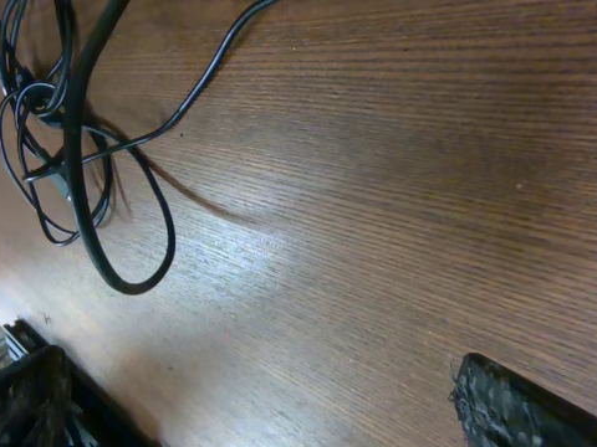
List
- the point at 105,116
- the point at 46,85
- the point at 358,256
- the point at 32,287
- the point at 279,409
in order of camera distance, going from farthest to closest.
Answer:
the point at 32,287, the point at 46,85, the point at 105,116, the point at 279,409, the point at 358,256

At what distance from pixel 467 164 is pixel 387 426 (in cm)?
11.4

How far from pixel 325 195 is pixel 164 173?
0.108m

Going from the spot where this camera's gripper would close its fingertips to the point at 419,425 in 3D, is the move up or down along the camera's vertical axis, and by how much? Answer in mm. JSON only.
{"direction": "down", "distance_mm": 46}

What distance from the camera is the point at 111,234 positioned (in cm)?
28.4

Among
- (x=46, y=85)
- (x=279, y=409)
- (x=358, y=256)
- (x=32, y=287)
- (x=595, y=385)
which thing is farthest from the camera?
(x=32, y=287)

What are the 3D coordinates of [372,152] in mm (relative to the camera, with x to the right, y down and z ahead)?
(26, -26, 147)

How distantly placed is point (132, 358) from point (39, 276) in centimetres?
18.0

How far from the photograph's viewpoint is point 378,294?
0.526 feet

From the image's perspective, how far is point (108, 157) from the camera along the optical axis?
258mm

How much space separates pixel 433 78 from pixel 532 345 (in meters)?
0.089

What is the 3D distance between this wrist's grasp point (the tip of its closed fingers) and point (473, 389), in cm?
4.6

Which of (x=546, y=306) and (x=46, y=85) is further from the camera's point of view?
(x=46, y=85)

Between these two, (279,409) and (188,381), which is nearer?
(279,409)

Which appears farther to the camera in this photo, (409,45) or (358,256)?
(358,256)

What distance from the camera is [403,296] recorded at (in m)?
0.154

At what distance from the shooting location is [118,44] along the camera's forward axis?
222 mm

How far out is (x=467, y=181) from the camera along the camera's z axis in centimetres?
13.0

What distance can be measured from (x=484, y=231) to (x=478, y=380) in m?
0.056

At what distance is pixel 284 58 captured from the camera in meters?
0.159

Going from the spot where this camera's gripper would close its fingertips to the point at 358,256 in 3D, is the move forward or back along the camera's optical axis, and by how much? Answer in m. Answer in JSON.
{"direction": "forward", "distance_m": 0.067}

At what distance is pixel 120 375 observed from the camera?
0.336 m

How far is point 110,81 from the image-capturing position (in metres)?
0.236

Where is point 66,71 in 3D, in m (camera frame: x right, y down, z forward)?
(-0.157, -0.103, 0.259)

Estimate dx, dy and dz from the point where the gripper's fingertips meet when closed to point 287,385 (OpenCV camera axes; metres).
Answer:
(0.002, 0.048, 0.112)

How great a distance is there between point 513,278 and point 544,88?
56mm

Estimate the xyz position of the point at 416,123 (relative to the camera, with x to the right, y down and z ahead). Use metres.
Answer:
(0.038, -0.033, 0.135)
